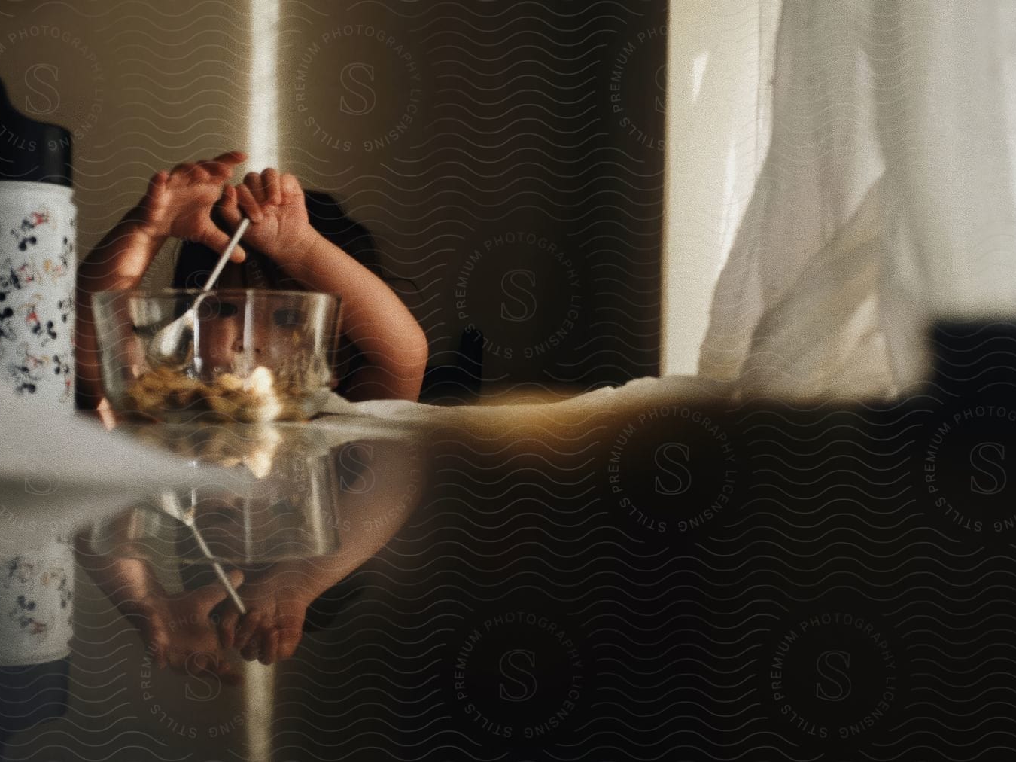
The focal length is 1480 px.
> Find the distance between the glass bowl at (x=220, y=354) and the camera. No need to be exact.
87 cm
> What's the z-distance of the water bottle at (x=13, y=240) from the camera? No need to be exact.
87 cm
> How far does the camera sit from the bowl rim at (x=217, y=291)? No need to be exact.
87 cm
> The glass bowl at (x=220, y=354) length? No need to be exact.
14 cm
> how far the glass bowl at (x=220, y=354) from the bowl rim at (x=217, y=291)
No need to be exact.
4 cm
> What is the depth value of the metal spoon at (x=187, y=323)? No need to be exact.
87 cm
